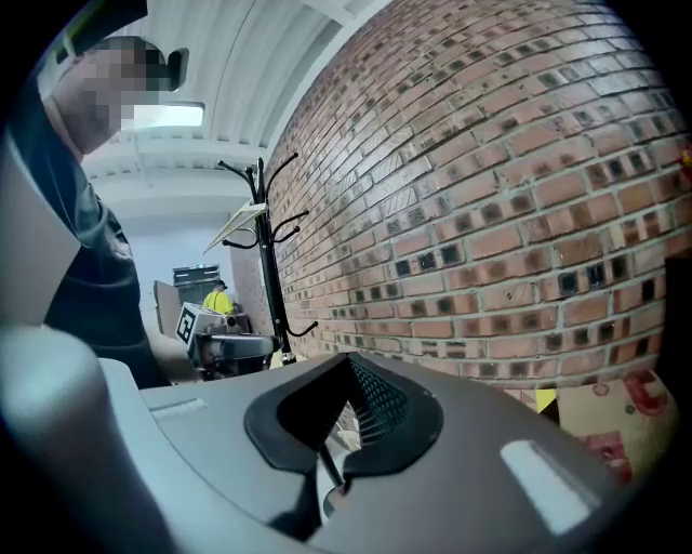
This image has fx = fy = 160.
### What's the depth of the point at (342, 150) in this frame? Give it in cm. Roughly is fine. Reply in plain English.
Its depth is about 58 cm.

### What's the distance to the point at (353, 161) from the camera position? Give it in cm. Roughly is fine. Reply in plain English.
Approximately 55 cm.

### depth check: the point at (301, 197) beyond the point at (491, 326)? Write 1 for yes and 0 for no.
1

